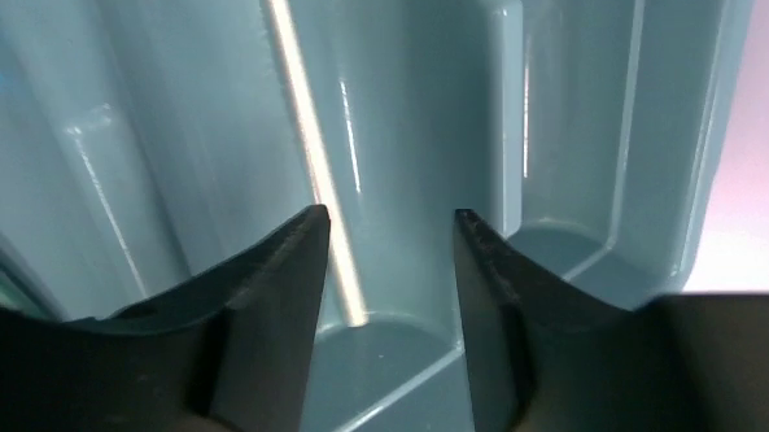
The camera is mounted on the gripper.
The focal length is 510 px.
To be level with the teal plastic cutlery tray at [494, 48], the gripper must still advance 2 inches.
